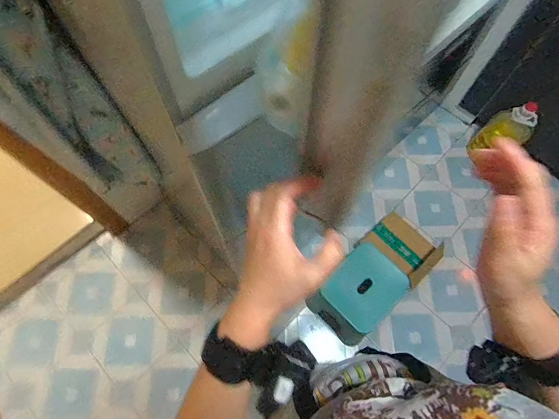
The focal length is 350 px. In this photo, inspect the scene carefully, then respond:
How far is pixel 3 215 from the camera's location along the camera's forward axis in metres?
1.863

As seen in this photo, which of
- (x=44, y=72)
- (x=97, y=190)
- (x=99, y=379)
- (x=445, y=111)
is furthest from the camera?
(x=445, y=111)

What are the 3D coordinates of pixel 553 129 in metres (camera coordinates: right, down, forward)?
(1.201, -0.349, 1.534)

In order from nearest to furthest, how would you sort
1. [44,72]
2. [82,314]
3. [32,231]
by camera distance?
[44,72], [82,314], [32,231]

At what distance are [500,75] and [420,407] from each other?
148.6 centimetres

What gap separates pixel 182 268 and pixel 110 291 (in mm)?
303

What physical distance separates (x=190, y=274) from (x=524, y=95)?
1529 millimetres

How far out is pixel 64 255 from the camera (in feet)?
4.661

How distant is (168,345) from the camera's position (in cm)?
129.3

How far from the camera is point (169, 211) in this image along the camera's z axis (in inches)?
56.25

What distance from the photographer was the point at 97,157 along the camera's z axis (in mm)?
955

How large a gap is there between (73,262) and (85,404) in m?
0.539

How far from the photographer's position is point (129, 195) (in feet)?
4.485

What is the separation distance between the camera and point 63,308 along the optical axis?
4.442 feet

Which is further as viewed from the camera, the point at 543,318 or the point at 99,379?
the point at 99,379

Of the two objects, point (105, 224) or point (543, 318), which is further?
point (105, 224)

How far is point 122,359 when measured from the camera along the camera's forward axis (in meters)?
1.260

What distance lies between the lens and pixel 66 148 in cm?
89.4

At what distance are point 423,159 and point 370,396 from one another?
1458 mm

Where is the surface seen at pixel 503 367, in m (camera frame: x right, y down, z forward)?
(0.213, 0.151, 0.333)

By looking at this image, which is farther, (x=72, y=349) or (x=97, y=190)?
(x=72, y=349)

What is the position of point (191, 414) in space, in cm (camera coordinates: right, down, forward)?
(-8.8, 20.4, 34.6)

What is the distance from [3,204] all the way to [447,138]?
2303 millimetres
